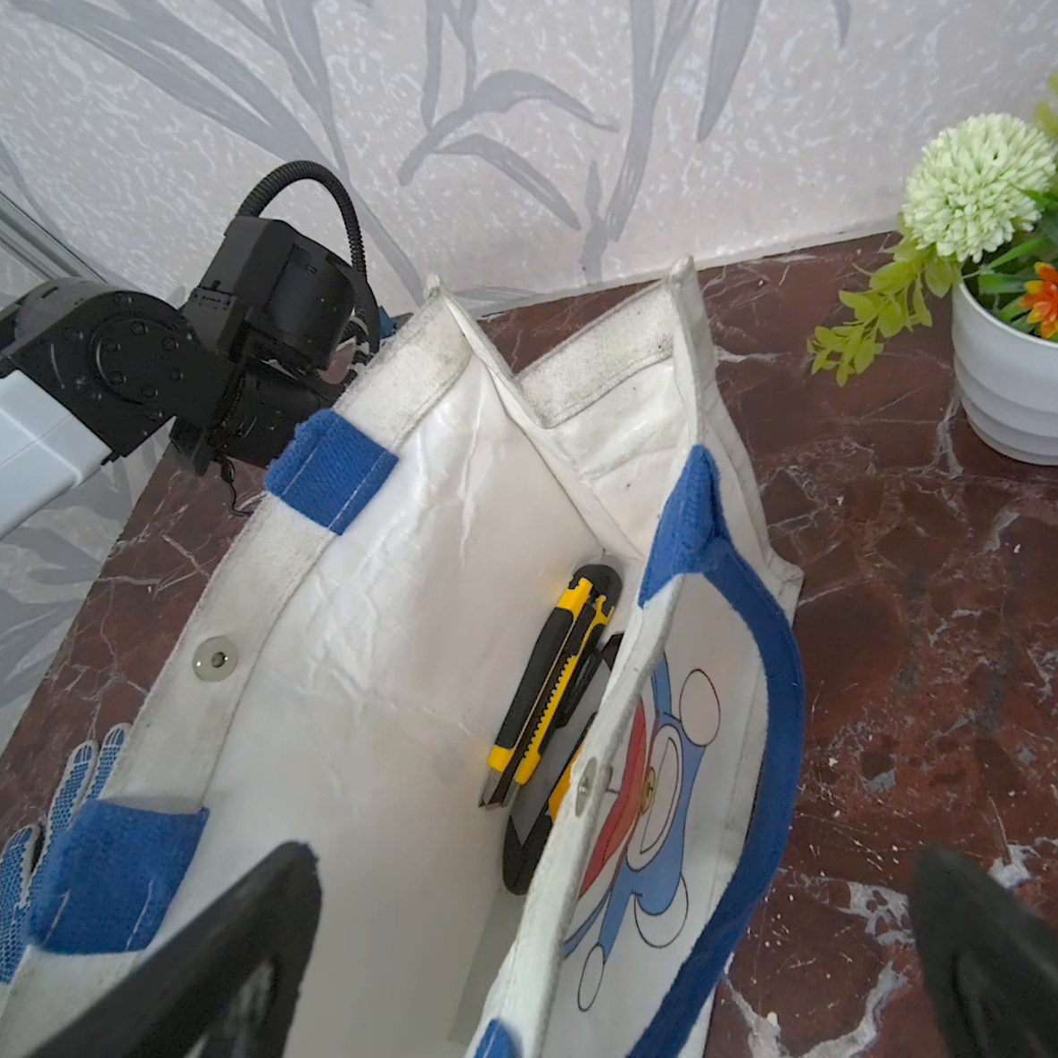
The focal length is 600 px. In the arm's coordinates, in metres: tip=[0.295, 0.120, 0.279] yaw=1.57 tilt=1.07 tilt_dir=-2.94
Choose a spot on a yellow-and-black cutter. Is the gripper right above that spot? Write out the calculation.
Yellow-and-black cutter: at (572, 632)
Spot straight below the gripper: (792, 920)
Error right in the picture ≈ -0.112 m
Error up in the picture ≈ 0.147 m
Picture right, in the arm's axes = (cos(yaw), sin(yaw)) = (cos(1.57), sin(1.57)) = (0.001, 1.000)
Picture up, in the arm's axes = (-sin(yaw), cos(yaw)) = (-1.000, 0.001)
Move = error right * picture right + error up * picture up = -0.112 * (0.001, 1.000) + 0.147 * (-1.000, 0.001) = (-0.147, -0.112) m
New position = tip + move = (0.295, 0.120) + (-0.147, -0.112) = (0.148, 0.008) m
Distance to move = sqrt((-0.147)^2 + (-0.112)^2) = 0.185 m
Lined up (within 0.02 m)? 0.185 >= 0.02, so no
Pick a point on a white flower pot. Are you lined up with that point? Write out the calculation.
White flower pot: at (1053, 401)
Spot straight below the gripper: (792, 920)
Error right in the picture ≈ 0.171 m
Error up in the picture ≈ 0.211 m
Picture right, in the arm's axes = (cos(yaw), sin(yaw)) = (cos(1.57), sin(1.57)) = (0.001, 1.000)
Picture up, in the arm's axes = (-sin(yaw), cos(yaw)) = (-1.000, 0.001)
Move = error right * picture right + error up * picture up = 0.171 * (0.001, 1.000) + 0.211 * (-1.000, 0.001) = (-0.211, 0.171) m
New position = tip + move = (0.295, 0.120) + (-0.211, 0.171) = (0.084, 0.291) m
Distance to move = sqrt((-0.211)^2 + 0.171^2) = 0.272 m
Lined up (within 0.02 m)? 0.272 >= 0.02, so no
